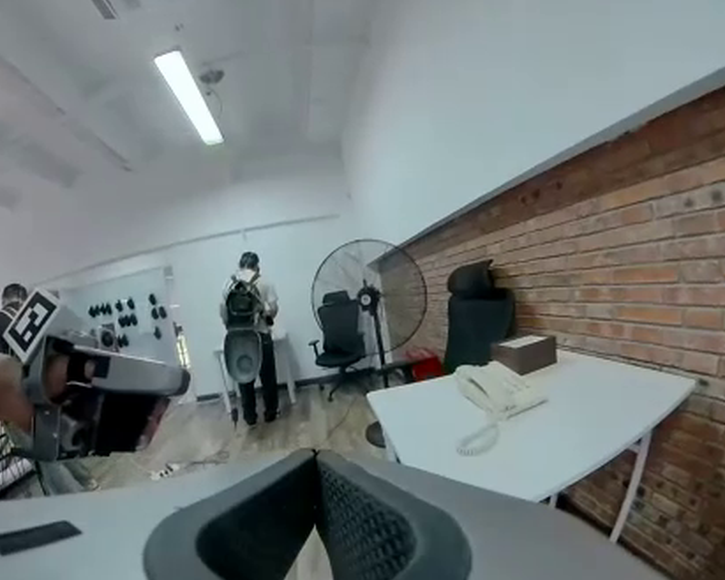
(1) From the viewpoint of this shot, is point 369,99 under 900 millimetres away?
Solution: no
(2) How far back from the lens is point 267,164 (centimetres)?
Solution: 331 centimetres
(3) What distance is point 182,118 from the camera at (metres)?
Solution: 2.41 metres
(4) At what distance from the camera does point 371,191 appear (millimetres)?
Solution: 2655 millimetres
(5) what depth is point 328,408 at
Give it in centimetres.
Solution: 248 centimetres
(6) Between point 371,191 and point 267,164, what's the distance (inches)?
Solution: 64 inches
